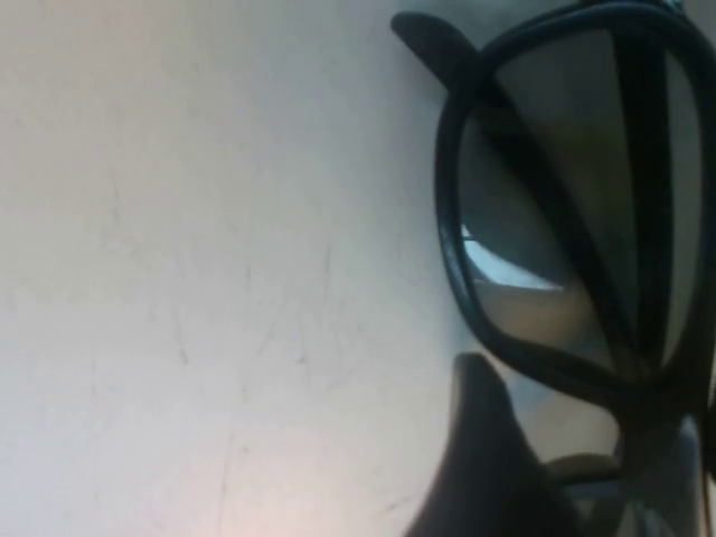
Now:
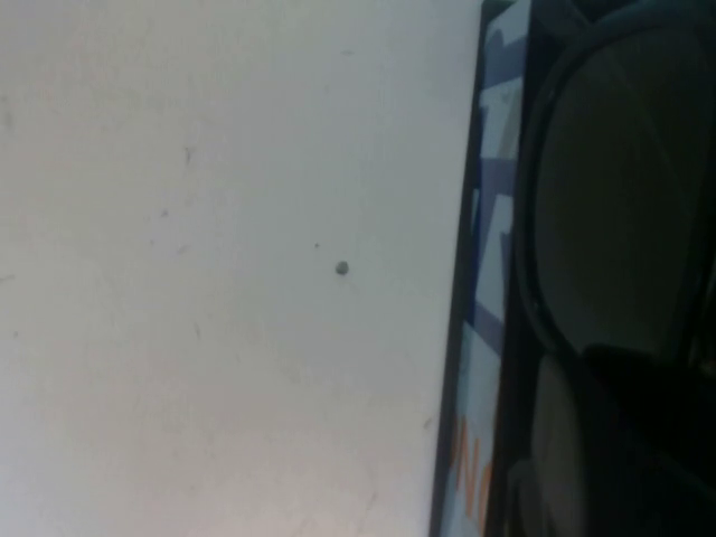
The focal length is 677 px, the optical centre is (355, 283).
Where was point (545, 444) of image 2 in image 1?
on the gripper
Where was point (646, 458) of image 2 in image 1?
on the gripper
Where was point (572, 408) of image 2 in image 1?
on the gripper
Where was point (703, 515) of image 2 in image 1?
on the gripper
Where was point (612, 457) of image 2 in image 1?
on the gripper
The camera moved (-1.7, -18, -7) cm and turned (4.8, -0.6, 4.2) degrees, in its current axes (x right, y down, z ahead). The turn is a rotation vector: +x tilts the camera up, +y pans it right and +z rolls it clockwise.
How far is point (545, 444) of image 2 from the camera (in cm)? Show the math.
Same point in image 1: it moves with the camera, so can't triangulate
Estimated depth ~ 8.2 cm
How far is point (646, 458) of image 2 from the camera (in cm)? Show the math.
Same point in image 1: it moves with the camera, so can't triangulate
Estimated depth ~ 7.7 cm
